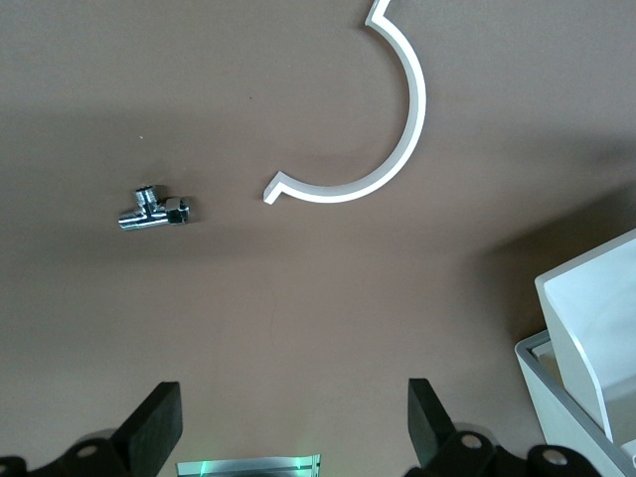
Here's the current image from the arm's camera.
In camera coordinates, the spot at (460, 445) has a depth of 10.2 cm.
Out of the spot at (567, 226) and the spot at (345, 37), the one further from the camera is the spot at (567, 226).
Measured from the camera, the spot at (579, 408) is 38.3 cm away.
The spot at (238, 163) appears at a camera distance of 34.6 cm.
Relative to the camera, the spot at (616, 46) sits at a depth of 35.6 cm.
